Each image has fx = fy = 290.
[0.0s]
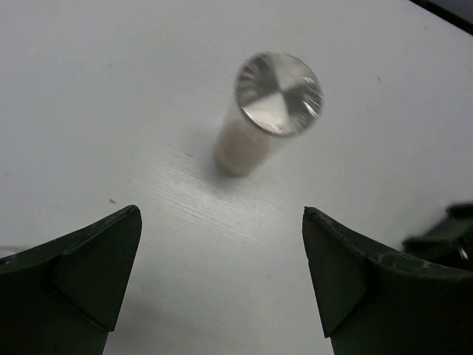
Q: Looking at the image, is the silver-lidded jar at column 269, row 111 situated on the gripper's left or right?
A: Right.
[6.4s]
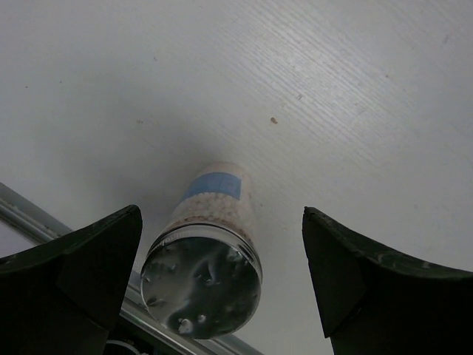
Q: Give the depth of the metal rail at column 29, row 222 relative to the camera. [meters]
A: 0.290 m.
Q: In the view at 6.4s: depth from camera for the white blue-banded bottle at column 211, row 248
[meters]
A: 0.126 m.
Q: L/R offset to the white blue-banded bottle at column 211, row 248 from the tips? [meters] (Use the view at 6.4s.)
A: Left 0.003 m.
